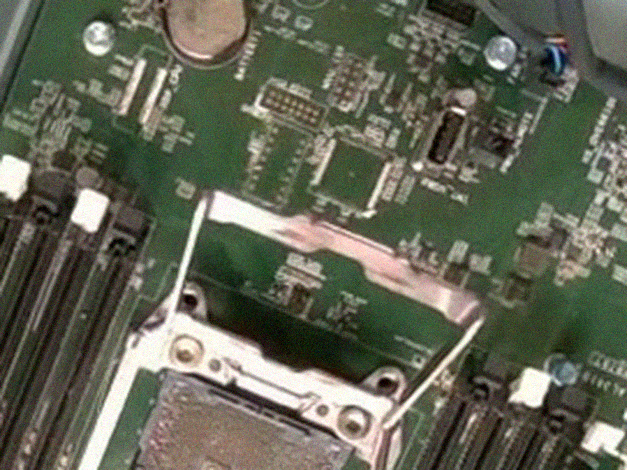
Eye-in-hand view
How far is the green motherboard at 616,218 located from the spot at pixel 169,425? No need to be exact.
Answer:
~13 centimeters.
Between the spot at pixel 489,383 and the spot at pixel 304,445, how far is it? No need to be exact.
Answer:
~5 centimeters.
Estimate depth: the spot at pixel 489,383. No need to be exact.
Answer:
~22 centimeters.
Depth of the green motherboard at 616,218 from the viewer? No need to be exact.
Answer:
~24 centimeters.
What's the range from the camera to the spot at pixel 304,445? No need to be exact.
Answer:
~23 centimeters.
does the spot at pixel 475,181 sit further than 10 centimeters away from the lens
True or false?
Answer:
True.
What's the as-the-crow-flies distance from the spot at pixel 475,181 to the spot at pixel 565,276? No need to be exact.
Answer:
~3 centimeters.
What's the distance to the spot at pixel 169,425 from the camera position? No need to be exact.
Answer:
~23 centimeters.
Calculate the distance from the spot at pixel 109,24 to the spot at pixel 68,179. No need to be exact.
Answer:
~4 centimeters.
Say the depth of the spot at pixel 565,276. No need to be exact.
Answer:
~24 centimeters.
